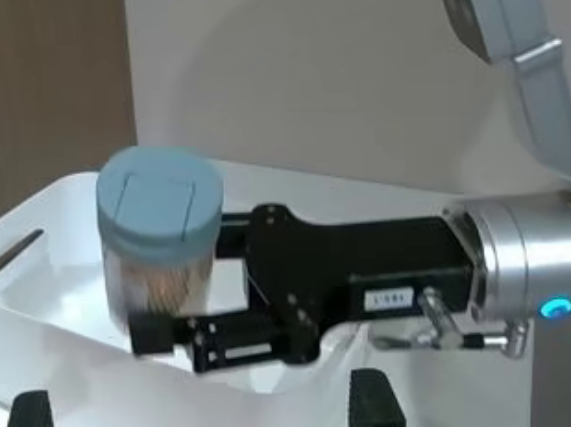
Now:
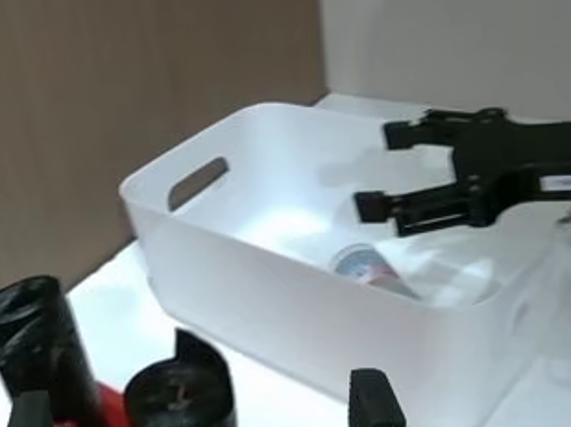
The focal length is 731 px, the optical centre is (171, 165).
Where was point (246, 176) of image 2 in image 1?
[66, 248]
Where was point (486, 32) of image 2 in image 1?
[284, 95]
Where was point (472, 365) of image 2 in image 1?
out of view
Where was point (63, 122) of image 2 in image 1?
out of view
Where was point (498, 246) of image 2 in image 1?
hidden
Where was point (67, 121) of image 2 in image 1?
out of view
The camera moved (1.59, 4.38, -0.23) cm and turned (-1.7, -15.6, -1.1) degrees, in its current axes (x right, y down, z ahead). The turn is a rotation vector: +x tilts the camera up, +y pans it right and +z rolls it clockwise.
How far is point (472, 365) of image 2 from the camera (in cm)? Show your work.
In image 1: out of view, so can't triangulate
Depth: about 40.5 cm
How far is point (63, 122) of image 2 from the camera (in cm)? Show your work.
In image 1: out of view, so can't triangulate
Depth: about 62.8 cm
